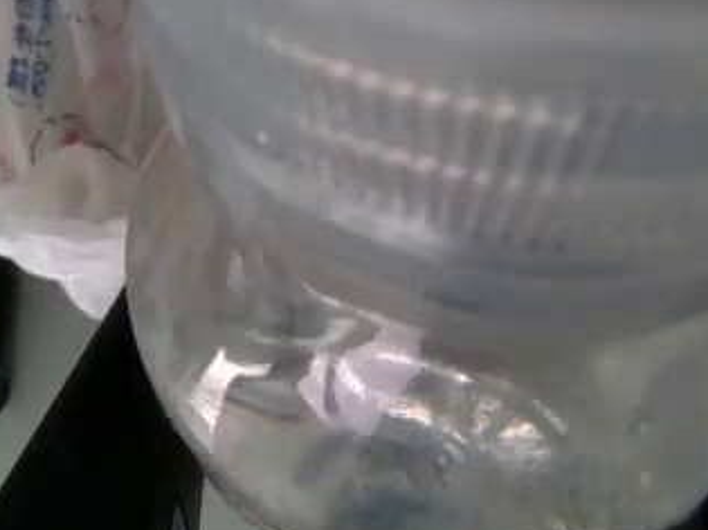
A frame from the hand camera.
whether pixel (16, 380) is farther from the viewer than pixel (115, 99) yep
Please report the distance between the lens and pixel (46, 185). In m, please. approx. 0.525 m
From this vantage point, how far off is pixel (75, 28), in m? approx. 0.537 m
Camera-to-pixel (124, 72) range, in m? approx. 0.532 m
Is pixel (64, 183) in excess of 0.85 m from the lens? nope
